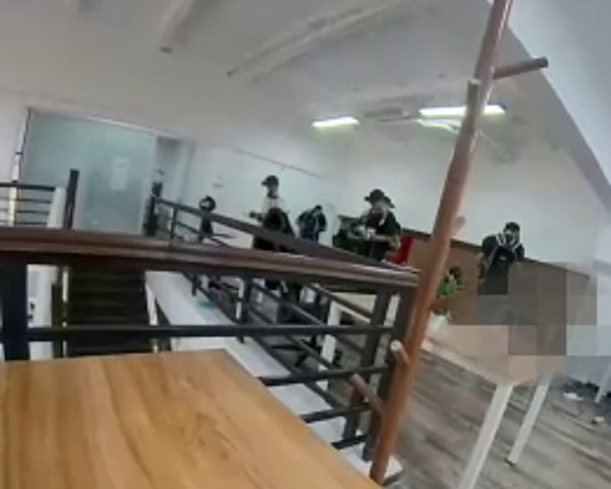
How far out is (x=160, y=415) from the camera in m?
0.553

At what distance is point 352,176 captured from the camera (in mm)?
5939

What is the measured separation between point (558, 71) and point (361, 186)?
14.148 feet

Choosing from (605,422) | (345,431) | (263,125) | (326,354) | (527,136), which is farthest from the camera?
(263,125)

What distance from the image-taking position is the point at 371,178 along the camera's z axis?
5.706 meters

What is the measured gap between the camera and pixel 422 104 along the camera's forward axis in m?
4.473

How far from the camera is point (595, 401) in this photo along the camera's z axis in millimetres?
2777

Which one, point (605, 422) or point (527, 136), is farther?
point (527, 136)

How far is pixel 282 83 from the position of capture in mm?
5821

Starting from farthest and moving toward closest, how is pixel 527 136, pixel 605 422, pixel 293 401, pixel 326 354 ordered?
1. pixel 527 136
2. pixel 605 422
3. pixel 326 354
4. pixel 293 401

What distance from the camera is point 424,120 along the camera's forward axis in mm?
4426

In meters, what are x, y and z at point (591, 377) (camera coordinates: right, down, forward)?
(3.377, 1.466, 3.103)

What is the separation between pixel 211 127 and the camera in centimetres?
579.4

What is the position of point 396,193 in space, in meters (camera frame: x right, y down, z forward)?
(1.332, -0.808, 5.317)

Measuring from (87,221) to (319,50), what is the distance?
12.408ft

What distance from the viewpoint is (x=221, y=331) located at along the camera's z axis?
3.287 ft

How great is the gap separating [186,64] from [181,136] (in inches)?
42.07

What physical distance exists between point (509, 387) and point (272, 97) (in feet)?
19.695

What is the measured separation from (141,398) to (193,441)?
153 mm

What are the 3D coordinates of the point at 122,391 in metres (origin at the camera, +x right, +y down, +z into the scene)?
(-0.344, 0.246, 0.604)

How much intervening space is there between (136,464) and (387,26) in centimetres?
404.9

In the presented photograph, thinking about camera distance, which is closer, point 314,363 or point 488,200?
point 314,363

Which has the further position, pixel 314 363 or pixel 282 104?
pixel 282 104
